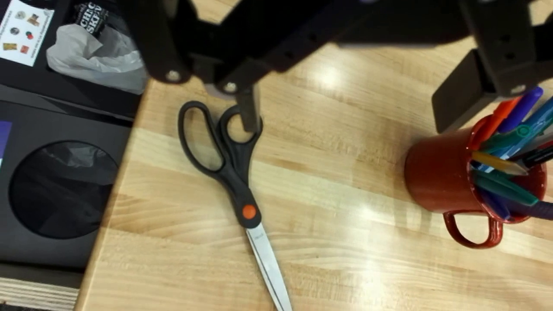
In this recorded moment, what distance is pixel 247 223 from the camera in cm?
22.1

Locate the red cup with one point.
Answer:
[436,173]

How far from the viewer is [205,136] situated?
9.10 inches

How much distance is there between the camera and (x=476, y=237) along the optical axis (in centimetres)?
31.1

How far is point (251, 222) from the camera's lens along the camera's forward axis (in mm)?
221

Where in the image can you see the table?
(346, 255)

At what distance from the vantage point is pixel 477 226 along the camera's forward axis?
315 mm

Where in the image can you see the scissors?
[241, 192]

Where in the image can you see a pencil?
[496,163]
